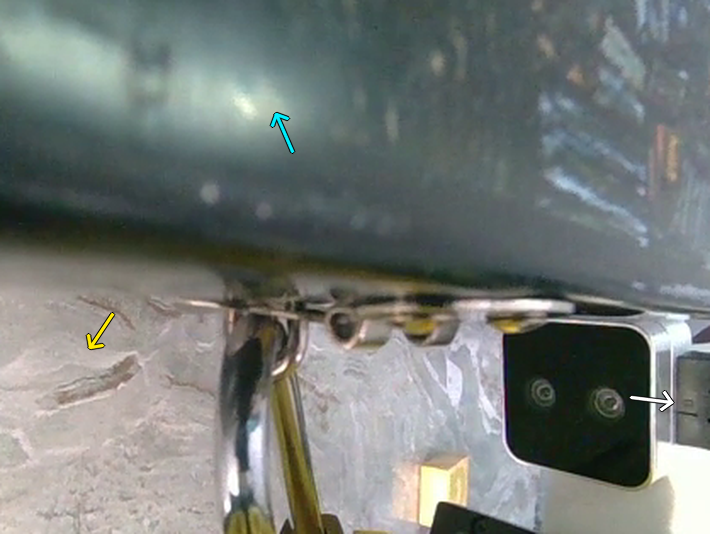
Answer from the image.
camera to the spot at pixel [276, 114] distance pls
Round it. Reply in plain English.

I'd say 4 cm.

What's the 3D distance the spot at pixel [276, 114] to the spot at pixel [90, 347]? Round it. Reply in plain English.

12 cm

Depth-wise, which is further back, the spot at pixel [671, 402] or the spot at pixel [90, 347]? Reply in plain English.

Probably the spot at pixel [671, 402].

